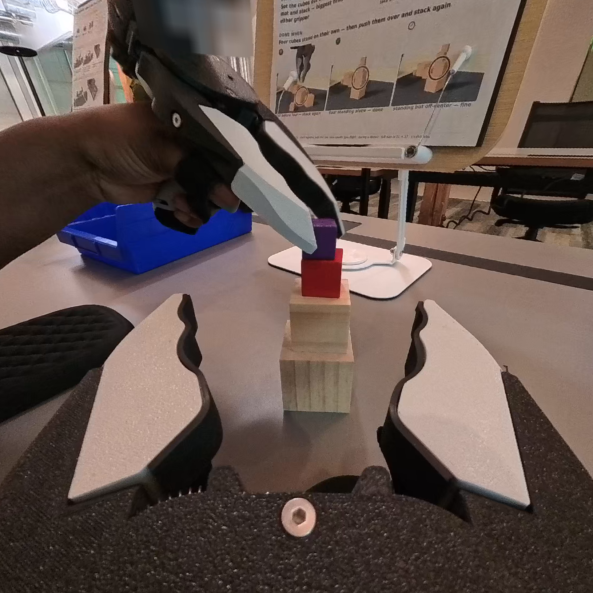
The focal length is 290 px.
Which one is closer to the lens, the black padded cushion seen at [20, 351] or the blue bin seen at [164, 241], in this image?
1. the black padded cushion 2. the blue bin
1

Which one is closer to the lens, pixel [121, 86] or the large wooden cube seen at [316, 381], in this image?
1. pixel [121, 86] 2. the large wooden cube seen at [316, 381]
2

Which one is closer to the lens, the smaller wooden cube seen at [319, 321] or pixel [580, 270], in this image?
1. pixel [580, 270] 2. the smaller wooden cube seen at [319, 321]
2

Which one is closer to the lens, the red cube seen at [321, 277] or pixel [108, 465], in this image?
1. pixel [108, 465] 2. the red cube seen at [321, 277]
1

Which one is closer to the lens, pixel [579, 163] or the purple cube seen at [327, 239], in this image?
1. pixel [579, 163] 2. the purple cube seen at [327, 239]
2

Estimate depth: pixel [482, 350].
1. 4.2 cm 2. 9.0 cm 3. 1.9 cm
2

